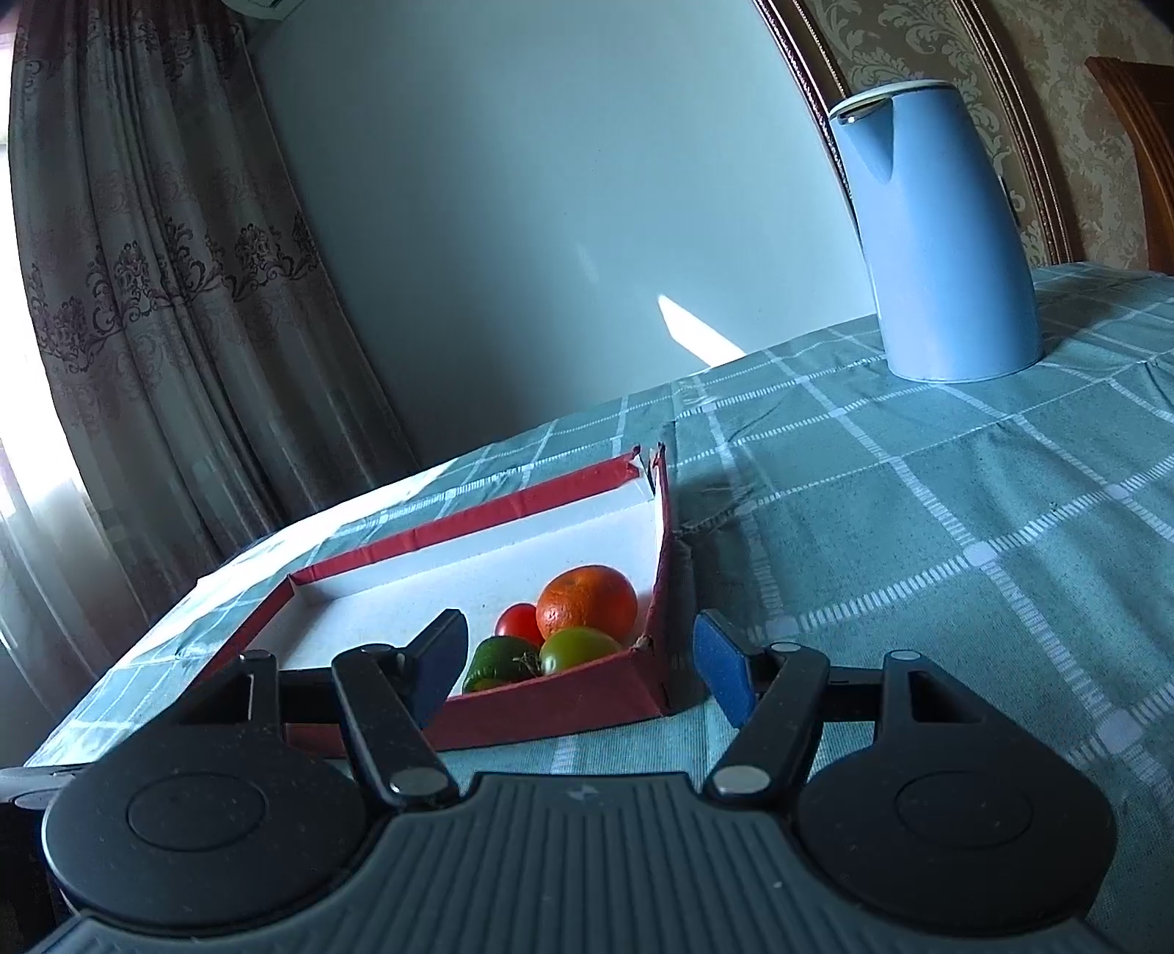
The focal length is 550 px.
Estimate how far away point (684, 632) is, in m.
0.221
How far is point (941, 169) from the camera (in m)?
0.268
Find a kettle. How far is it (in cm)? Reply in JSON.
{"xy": [946, 235], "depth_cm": 28.8}
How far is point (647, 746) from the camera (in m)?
0.175
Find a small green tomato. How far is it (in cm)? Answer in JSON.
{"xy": [579, 646], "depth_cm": 19.4}
